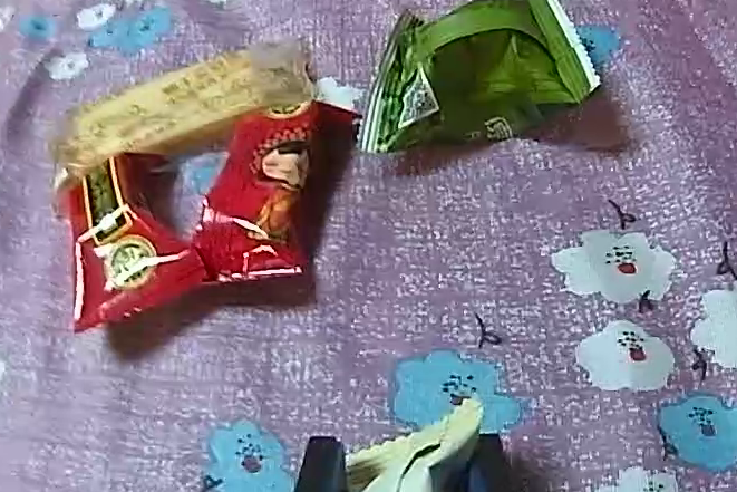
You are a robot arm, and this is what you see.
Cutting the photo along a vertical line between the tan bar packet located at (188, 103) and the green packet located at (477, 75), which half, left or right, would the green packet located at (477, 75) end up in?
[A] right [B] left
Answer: A
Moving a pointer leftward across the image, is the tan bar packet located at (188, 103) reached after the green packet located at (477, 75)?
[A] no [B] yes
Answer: B
